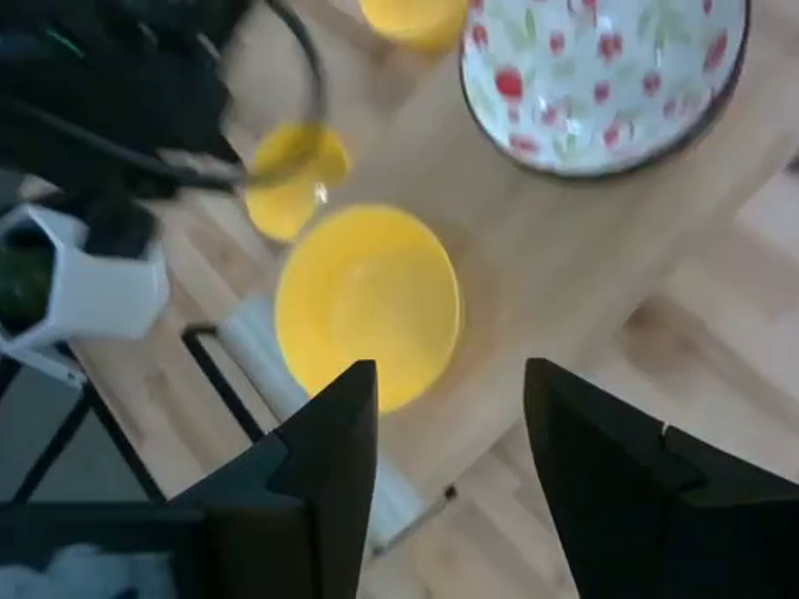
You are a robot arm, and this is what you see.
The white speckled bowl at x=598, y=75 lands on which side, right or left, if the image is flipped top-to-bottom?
right
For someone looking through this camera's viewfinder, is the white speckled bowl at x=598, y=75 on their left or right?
right
